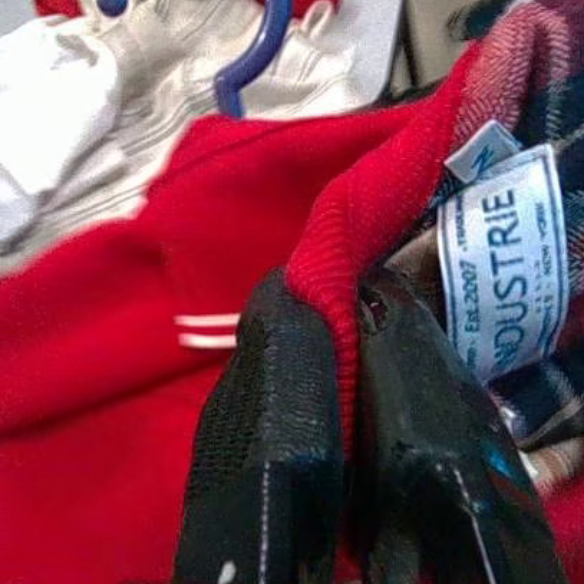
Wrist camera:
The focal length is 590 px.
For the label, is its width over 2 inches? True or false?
false

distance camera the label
about 3.4 inches

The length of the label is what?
about 1.3 inches

